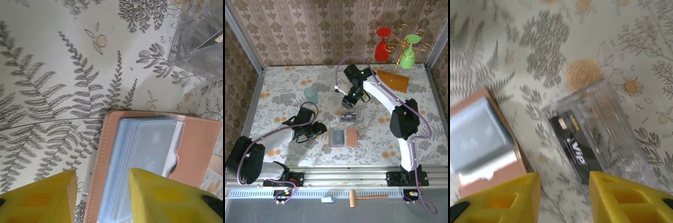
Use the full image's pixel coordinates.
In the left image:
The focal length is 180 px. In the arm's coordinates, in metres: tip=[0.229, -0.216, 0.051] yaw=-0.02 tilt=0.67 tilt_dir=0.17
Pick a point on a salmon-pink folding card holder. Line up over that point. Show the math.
Salmon-pink folding card holder: pixel (149, 153)
Going straight down, the gripper lands at: (68, 149)
Gap right in the picture ≈ 0.066 m
Gap up in the picture ≈ -0.022 m
Picture right, in the arm's axes = (cos(yaw), sin(yaw)) = (cos(-0.02), sin(-0.02)) = (1.000, -0.020)
Picture up, in the arm's axes = (-sin(yaw), cos(yaw)) = (0.020, 1.000)
Move = gap right * picture right + gap up * picture up = 0.066 * (1.000, -0.020) + (-0.022) * (0.020, 1.000) = (0.066, -0.023) m
Target = tip + move = (0.229, -0.216) + (0.066, -0.023) = (0.295, -0.239) m
Length of the move = sqrt(0.066^2 + (-0.023)^2) = 0.070 m
Lined up to begin with (within 0.02 m)? 0.070 >= 0.02, so no
